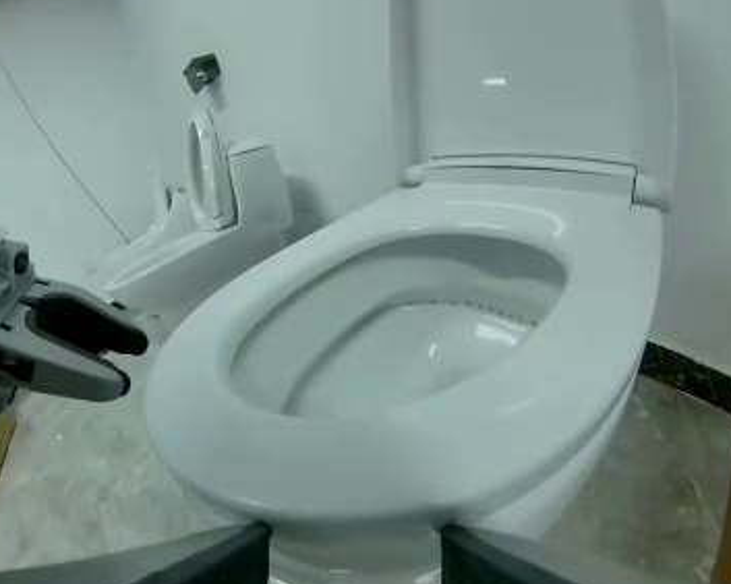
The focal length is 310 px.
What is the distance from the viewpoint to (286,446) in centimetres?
11.7

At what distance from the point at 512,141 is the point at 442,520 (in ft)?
1.659

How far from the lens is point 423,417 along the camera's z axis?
12.0cm

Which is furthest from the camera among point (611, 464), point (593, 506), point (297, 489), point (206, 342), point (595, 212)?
point (611, 464)

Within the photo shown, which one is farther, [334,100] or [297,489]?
[334,100]

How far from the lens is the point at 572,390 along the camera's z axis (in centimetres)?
12.0

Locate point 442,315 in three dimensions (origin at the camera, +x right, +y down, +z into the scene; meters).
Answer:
(0.115, 0.034, 0.469)

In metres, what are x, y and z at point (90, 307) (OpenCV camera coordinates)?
(-0.229, 0.000, 0.213)

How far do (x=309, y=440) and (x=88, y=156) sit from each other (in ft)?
9.084

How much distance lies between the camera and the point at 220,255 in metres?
1.070

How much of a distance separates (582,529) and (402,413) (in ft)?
1.856

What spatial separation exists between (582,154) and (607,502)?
578 millimetres

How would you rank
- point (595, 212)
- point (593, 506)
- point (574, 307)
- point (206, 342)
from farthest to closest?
point (593, 506), point (595, 212), point (206, 342), point (574, 307)

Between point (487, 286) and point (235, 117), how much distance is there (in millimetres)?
1510

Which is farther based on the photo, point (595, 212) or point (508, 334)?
point (508, 334)

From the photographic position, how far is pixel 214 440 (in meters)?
0.124

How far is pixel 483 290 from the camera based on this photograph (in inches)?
16.75

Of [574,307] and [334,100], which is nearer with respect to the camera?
[574,307]

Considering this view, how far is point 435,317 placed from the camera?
18.47 inches

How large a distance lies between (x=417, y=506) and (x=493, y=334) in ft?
1.278

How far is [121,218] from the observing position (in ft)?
6.643

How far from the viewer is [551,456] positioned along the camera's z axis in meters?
0.100

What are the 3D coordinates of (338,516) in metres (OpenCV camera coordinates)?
(-0.009, 0.078, 0.091)
